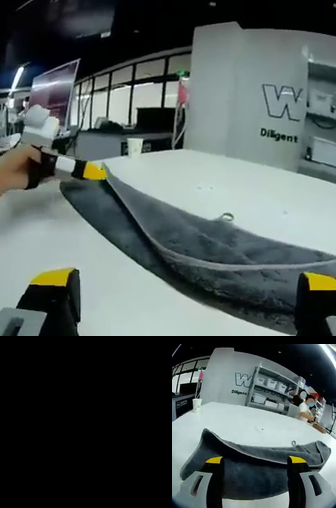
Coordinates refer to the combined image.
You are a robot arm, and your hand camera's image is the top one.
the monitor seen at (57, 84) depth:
0.6 meters
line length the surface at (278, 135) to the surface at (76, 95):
6.4 meters
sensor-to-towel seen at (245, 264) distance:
0.2 meters
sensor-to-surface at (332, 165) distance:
1.6 meters
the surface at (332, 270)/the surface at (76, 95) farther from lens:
the surface at (76, 95)
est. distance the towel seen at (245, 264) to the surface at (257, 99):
2.7 meters
